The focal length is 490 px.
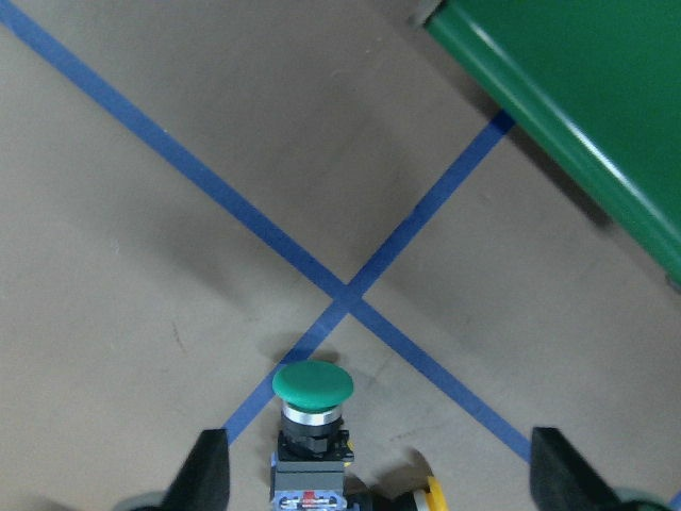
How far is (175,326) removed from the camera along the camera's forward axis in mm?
243

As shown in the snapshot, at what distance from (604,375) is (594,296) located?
47mm

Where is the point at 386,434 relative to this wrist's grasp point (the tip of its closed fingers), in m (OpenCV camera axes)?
(0.011, 0.039, 0.107)

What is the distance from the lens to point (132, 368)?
0.245m

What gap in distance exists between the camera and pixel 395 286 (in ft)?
0.828

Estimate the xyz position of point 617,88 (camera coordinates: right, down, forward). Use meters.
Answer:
(0.096, -0.059, 0.174)

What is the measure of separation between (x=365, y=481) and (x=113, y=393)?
0.462ft

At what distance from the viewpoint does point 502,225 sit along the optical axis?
0.251 metres

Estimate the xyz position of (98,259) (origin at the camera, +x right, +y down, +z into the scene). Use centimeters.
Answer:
(-11.7, 0.2, 23.4)

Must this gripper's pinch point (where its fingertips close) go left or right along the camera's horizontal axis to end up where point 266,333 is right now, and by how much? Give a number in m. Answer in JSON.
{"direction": "left", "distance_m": 0.052}

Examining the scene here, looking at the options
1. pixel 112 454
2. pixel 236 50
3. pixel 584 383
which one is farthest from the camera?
pixel 584 383

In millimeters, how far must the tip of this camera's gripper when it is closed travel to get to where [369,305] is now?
98

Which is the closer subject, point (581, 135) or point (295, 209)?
point (581, 135)

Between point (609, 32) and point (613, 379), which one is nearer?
point (609, 32)

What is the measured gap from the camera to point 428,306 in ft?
0.840

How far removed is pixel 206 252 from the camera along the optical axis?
0.239 meters

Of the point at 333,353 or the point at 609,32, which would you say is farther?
the point at 333,353

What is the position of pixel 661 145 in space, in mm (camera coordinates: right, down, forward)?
(115, -40, 178)

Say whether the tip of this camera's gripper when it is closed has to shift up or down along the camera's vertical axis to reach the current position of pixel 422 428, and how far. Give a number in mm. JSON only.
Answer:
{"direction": "down", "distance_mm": 36}

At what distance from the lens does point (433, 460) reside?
273 mm

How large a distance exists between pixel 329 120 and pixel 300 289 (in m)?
0.083

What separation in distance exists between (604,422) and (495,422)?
66mm

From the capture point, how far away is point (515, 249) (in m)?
0.255

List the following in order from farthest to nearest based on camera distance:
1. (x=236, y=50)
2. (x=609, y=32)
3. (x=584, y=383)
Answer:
(x=584, y=383) > (x=236, y=50) > (x=609, y=32)

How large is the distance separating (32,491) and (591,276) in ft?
1.020

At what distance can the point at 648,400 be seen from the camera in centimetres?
28.1

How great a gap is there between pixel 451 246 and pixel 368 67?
96 millimetres
